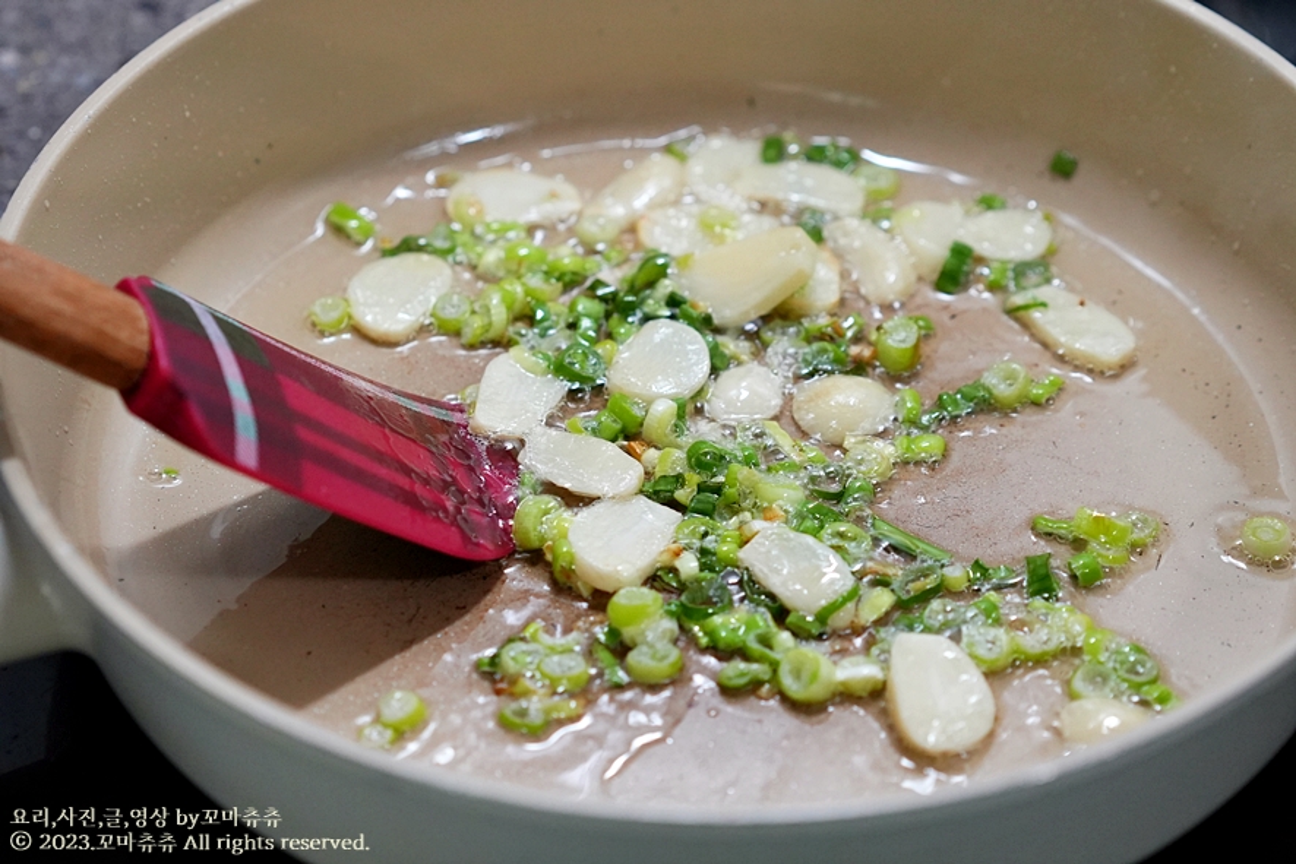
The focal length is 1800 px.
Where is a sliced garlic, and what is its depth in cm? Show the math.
Location: (749, 274)
Opposite edges: (688, 296), (816, 249)
Size in the image = sqrt((816 - 688)^2 + (296 - 249)^2) = 136 px
True size ≈ 2.7 cm
Depth = focal length * true size / size in the image = 1800 * 2.7 / 136 = 35.7 cm
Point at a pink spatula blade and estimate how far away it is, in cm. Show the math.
Location: (322, 429)
Opposite edges: (117, 288), (509, 522)
Size in the image = sqrt((509 - 117)^2 + (522 - 288)^2) = 457 px
True size ≈ 7.4 cm
Depth = focal length * true size / size in the image = 1800 * 7.4 / 457 = 29.1 cm
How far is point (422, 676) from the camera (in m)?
0.305
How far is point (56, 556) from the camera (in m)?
0.262
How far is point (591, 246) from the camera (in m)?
0.380
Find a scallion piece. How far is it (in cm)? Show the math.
Location: (907, 541)
Opposite edges: (869, 525), (951, 560)
Size in the image = sqrt((951 - 869)^2 + (560 - 525)^2) = 89 px
True size ≈ 1.6 cm
Depth = focal length * true size / size in the image = 1800 * 1.6 / 89 = 32.4 cm
